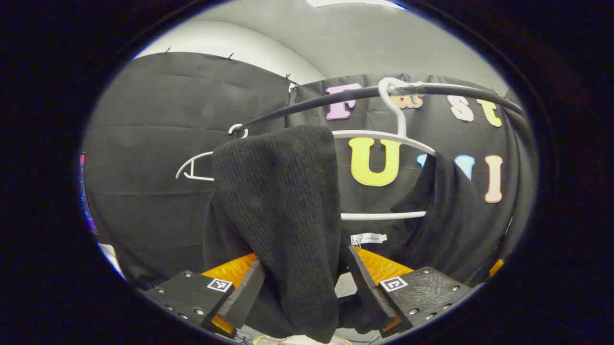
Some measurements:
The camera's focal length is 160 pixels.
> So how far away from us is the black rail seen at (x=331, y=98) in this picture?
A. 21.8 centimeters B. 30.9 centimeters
A
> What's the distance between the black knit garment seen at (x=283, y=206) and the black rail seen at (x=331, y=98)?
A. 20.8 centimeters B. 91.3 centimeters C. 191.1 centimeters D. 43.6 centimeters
A
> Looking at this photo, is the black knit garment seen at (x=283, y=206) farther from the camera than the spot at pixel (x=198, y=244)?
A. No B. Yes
A
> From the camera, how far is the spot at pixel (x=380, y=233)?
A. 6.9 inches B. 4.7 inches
A
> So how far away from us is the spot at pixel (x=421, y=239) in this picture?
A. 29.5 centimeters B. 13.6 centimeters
B
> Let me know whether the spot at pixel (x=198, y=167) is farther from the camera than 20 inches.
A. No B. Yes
B
